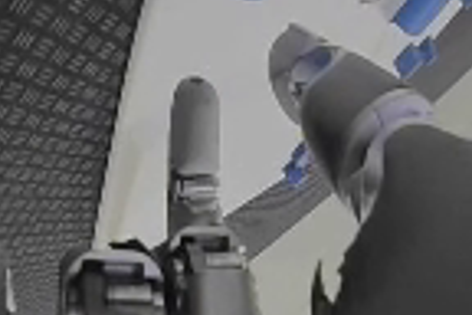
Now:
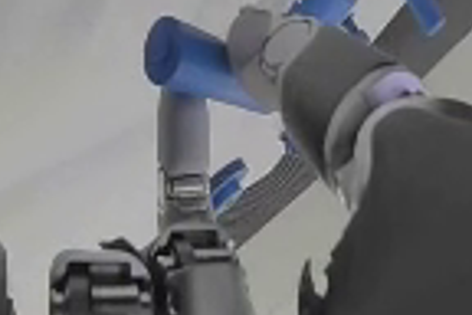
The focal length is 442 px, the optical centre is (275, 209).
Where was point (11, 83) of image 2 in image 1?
out of view
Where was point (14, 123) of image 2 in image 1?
[208, 31]
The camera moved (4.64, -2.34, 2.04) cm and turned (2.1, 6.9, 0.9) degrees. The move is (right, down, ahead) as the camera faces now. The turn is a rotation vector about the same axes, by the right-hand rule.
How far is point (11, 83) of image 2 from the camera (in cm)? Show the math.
Match in image 1: out of view, so can't triangulate
Depth by eye ≈ 12.5 cm
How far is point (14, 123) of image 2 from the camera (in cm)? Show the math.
Match in image 1: (208, 31)
Lens distortion: too large to triangulate
Depth by eye ≈ 13.9 cm
